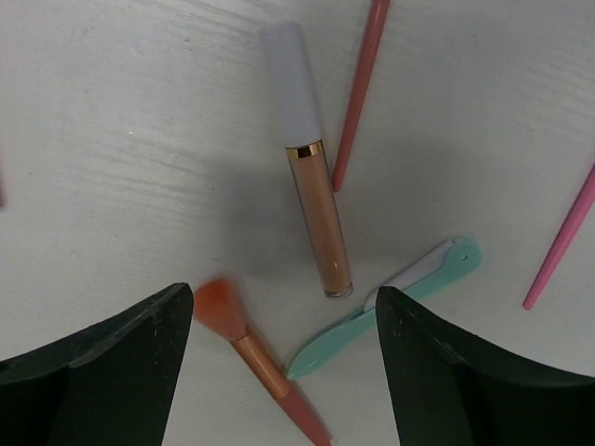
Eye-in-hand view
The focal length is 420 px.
Tell me whether the mint applicator at (x=332, y=342) or the thin pink stick at (x=362, y=86) is closer to the end effector's fingertips.
A: the mint applicator
B: the thin pink stick
-> A
What's the sideways correction so the jaws line up with the lip gloss tube at (x=312, y=165)?
-> 1.0 cm right
How far in the gripper's pointing direction does the pink brush at (x=588, y=202) lie beyond the fingertips?
A: 2.1 cm
B: 3.6 cm
-> B
The orange brush at (x=259, y=358): nearer than 3 cm to the end effector's fingertips?
A: No
B: Yes
-> A
State the lateral offset of the pink brush at (x=588, y=202) with respect to the gripper tips.
A: 12.1 cm right
B: 12.1 cm left
-> A
